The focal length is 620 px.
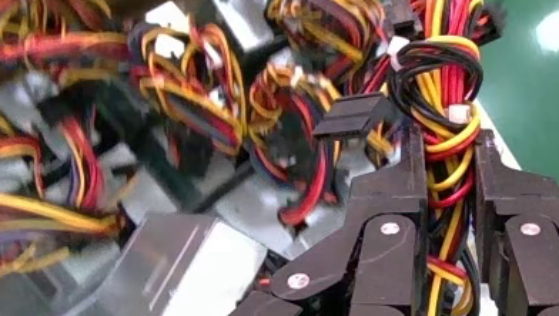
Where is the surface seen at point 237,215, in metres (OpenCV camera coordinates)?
(-0.031, 0.046, 0.511)

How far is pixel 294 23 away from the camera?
22.18 inches

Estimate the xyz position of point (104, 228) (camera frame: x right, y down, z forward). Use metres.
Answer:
(-0.112, 0.046, 0.442)

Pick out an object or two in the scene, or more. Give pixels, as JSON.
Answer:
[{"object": "silver box", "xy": [183, 281]}]

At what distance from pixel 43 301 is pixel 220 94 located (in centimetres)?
23.7

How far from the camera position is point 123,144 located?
0.524 meters

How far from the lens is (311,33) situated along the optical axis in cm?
56.1

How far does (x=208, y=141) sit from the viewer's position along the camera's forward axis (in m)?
0.476

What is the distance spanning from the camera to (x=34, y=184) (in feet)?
1.470

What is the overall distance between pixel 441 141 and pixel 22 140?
1.150ft

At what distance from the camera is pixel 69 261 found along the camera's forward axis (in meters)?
0.444

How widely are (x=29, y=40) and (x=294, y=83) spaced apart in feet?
0.568

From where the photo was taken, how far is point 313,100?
0.451 metres

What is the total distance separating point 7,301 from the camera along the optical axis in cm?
55.6
